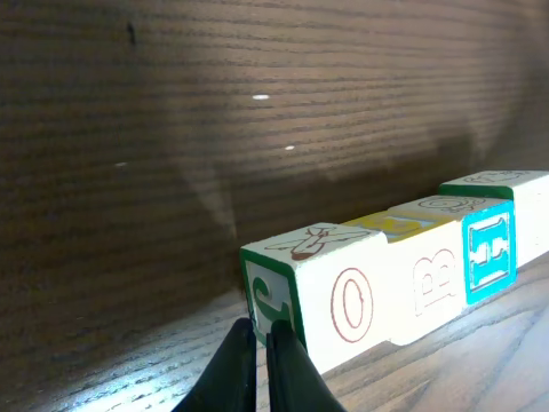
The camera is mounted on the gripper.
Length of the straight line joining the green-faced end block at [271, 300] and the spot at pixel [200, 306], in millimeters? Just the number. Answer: 22
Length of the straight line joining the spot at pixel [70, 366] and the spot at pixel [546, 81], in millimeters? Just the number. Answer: 253
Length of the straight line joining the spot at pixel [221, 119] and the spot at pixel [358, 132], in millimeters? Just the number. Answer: 53
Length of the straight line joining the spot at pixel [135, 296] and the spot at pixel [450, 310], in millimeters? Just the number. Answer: 92
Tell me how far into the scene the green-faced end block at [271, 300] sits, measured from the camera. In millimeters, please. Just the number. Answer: 96
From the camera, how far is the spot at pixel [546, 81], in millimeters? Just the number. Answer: 205
